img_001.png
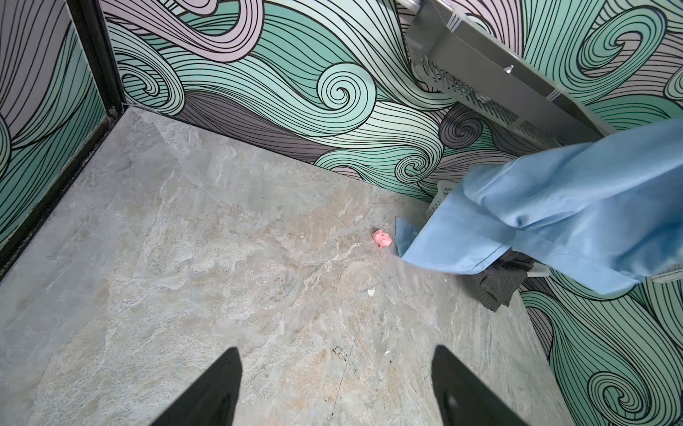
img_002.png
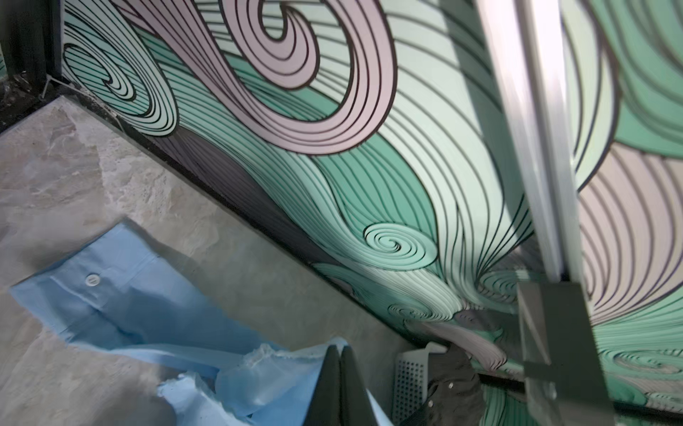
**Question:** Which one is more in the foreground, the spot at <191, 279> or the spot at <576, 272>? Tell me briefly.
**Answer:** Closer: the spot at <576, 272>

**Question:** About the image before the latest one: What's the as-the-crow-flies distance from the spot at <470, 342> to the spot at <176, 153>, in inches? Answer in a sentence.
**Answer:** The distance is about 30.7 inches.

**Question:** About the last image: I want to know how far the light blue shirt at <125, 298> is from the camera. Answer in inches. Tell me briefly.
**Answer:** About 10.5 inches from the camera.

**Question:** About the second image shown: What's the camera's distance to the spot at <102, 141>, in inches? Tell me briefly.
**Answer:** Maybe 11.2 inches.

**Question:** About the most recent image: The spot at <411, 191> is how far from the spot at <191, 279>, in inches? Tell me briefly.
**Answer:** Around 12.3 inches, point to point.

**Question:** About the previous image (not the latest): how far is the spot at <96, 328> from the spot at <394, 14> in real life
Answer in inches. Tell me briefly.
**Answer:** Best guess: 25.3 inches.

